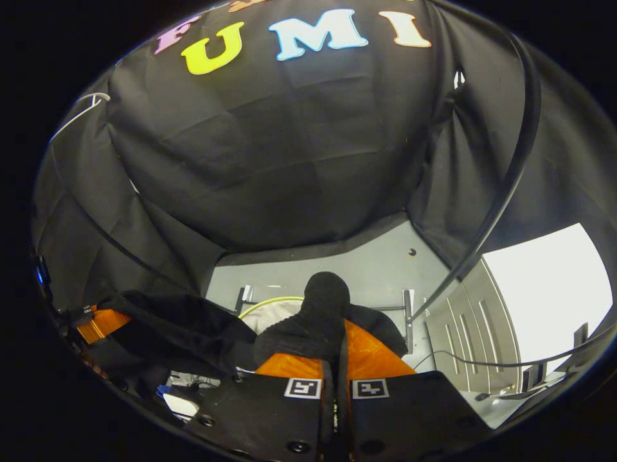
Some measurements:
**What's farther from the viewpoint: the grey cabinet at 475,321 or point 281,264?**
Of the grey cabinet at 475,321 and point 281,264, the one sitting further away is point 281,264.

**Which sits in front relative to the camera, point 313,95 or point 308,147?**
Between point 313,95 and point 308,147, the lens is nearest to point 313,95.

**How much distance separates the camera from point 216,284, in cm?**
The distance between the camera and point 216,284 comes out to 109.6 centimeters.

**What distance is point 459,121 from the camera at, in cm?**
Measured from the camera, point 459,121 is 55.6 centimeters away.

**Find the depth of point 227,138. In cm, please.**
In camera coordinates, point 227,138 has a depth of 68.9 centimeters.

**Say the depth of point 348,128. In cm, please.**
The z-distance from the camera to point 348,128 is 66.5 centimeters.

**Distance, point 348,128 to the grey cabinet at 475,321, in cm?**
Measured point to point, point 348,128 and the grey cabinet at 475,321 are 78.1 centimeters apart.

